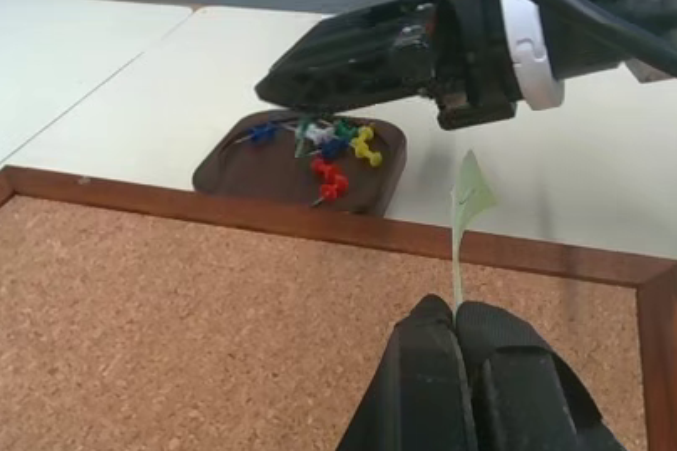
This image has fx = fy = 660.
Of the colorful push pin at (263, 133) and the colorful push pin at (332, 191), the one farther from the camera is the colorful push pin at (263, 133).
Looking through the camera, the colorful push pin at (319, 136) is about 32.5 centimeters away.
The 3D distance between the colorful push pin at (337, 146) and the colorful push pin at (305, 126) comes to 2.5 centimeters.
